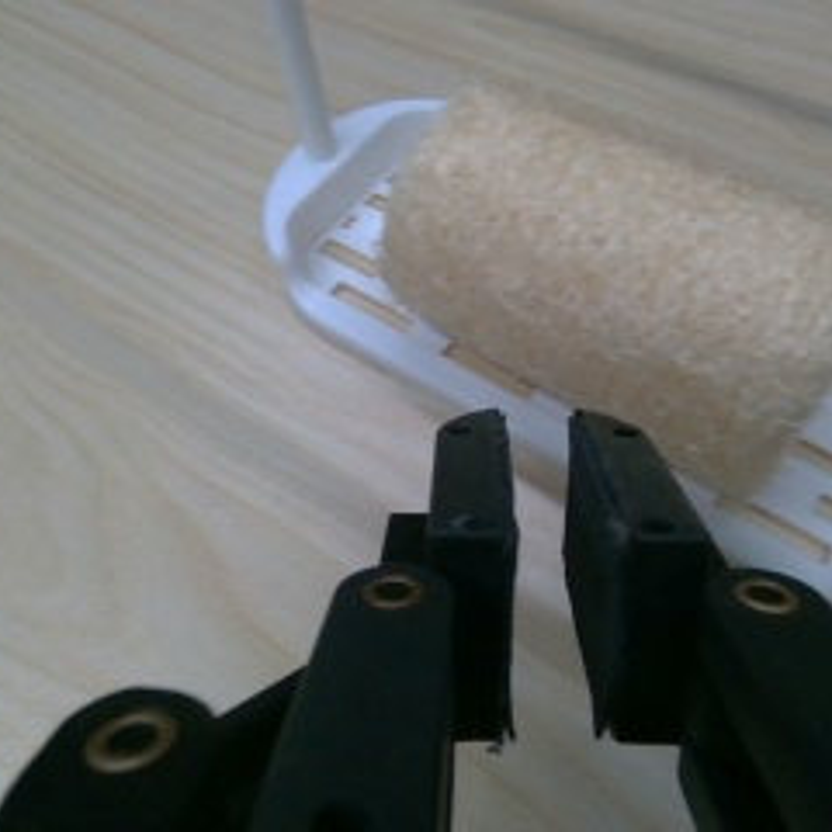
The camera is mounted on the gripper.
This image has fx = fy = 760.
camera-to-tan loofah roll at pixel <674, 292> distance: 112 mm.
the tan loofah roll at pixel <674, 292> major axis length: 76 mm.
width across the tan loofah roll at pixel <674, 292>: 43 mm.
